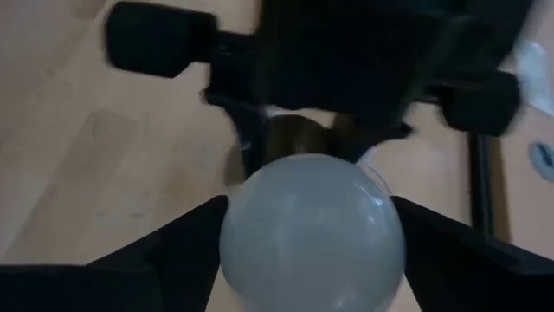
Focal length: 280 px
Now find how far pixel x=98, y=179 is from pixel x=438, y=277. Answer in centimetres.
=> 27.0
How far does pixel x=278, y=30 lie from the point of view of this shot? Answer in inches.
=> 2.7
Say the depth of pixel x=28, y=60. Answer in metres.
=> 0.263
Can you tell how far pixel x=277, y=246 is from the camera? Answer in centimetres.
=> 8.4
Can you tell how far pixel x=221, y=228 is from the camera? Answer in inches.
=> 3.9
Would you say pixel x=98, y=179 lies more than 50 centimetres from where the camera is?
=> no
